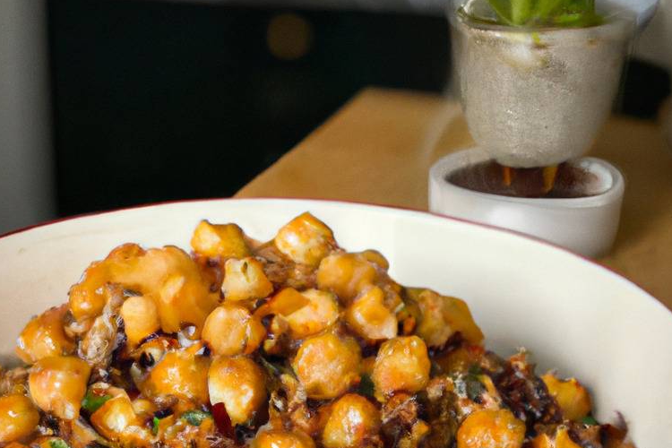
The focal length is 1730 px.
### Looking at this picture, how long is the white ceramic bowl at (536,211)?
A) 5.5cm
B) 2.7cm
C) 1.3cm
A)

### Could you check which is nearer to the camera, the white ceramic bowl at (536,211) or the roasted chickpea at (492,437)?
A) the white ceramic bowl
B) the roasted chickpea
B)

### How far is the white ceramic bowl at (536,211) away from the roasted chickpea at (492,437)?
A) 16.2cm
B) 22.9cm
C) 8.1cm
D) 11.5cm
A)

